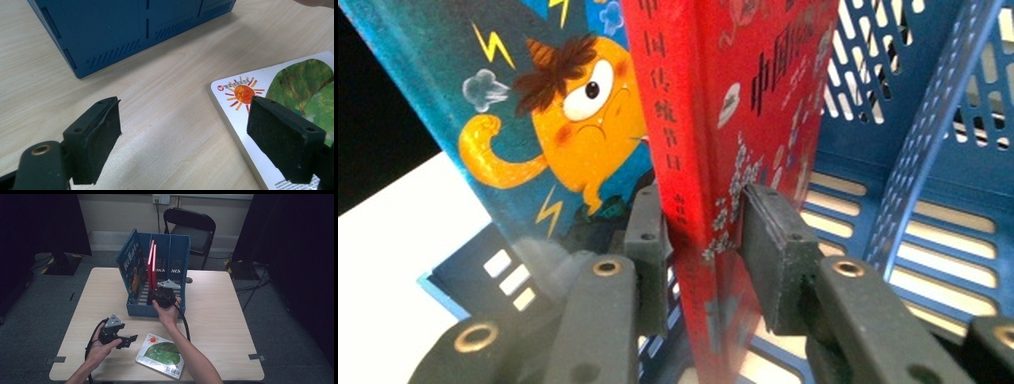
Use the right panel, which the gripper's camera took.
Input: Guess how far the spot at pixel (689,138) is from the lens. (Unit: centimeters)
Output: Its depth is about 7.0 cm.
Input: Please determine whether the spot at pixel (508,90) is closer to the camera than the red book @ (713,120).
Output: No
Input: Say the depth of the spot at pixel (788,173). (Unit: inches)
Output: About 7.4 in.
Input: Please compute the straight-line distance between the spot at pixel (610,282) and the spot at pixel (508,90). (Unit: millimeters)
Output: Estimated: 116 mm.
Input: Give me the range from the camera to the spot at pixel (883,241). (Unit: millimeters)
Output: The camera is 162 mm from the spot at pixel (883,241).
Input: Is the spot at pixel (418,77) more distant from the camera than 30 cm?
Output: No
